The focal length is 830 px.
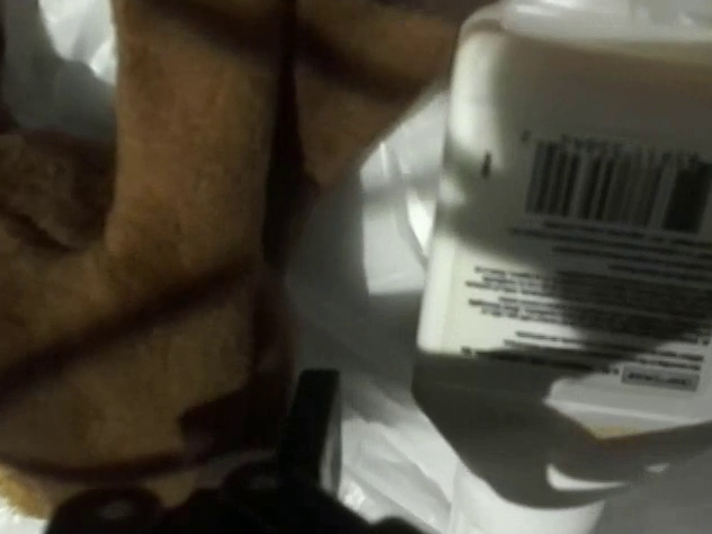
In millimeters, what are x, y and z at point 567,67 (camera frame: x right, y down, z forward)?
(29, -27, 112)

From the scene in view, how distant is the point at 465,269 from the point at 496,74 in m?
0.031

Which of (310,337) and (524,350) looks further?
(310,337)

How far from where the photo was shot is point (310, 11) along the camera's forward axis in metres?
0.125

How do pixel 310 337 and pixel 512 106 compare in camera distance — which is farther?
pixel 310 337

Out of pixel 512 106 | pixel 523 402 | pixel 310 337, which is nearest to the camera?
pixel 512 106

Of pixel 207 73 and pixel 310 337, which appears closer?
pixel 207 73

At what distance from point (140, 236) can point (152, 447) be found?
3.2 cm

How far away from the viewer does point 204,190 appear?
123mm

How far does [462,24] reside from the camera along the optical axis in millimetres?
129

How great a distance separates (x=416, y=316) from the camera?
0.552 ft

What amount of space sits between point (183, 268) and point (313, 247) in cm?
4.2

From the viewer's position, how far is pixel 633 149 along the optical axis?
0.116 m

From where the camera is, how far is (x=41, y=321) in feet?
0.403

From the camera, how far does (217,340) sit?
0.124 metres

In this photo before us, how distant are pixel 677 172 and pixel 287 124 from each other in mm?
59

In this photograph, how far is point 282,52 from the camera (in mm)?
125

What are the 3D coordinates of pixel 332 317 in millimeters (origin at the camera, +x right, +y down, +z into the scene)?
(-5, 10, 168)

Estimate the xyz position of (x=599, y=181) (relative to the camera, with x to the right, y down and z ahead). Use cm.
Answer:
(3.6, -1.2, 11.9)

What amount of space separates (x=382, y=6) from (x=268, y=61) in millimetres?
19

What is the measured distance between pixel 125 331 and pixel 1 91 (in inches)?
2.25

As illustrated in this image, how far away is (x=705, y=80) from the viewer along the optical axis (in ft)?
0.363

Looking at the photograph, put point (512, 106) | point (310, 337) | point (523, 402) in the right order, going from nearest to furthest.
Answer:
point (512, 106) < point (523, 402) < point (310, 337)
